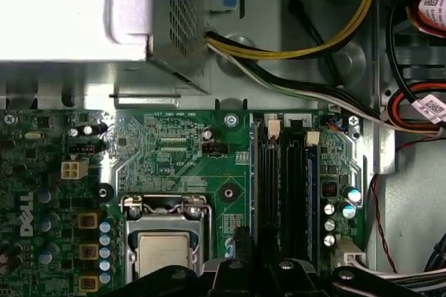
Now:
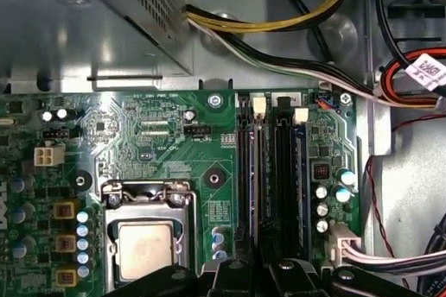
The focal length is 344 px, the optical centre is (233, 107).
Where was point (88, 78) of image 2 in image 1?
[110, 96]
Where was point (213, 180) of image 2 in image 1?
[228, 194]
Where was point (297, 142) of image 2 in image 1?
[308, 163]
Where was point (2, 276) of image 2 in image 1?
[27, 280]
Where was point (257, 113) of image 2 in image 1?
[271, 135]
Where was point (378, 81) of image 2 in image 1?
[384, 105]
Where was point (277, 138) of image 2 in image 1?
[289, 157]
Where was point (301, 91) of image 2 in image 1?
[311, 113]
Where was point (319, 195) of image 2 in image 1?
[327, 212]
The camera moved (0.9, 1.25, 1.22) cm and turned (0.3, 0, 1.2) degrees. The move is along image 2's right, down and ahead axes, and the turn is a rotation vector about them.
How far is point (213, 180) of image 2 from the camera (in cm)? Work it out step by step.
In image 1: (228, 194)
Lens distortion: small
With the camera's turn undone = (228, 194) rotated by (-0.3, 0, -1.2) degrees = (230, 196)
Shift in x = 230 - 213 = 17 px
Pixels from centre = 230 - 233 = -3 px
Depth = (focal length × move right - pixels from centre × move ahead) / shift = (344 × 0.9 - (-3) × 1.22) / 17 = (309.6 - (-3.66)) / 17 = 313.26 / 17 = 18.4 cm
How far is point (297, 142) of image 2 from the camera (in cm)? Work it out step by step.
In image 1: (308, 163)
Lens distortion: small
With the camera's turn undone = (308, 163) rotated by (-0.3, 0, -1.2) degrees = (309, 163)
Shift in y = 163 - 142 = 21 px
Pixels from centre = 163 - 107 = 56 px
Depth = (focal length × move down - pixels from centre × move ahead) / shift = (344 × 1.25 - 56 × 1.22) / 21 = (430 - 68.32) / 21 = 361.68 / 21 = 17.2 cm
